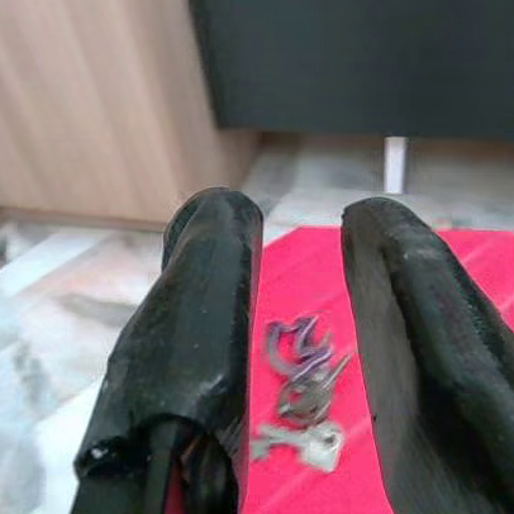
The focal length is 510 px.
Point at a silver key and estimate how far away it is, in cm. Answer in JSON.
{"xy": [318, 445], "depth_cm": 30.7}
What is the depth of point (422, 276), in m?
0.067
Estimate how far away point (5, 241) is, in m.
1.171
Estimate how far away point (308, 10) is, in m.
0.849
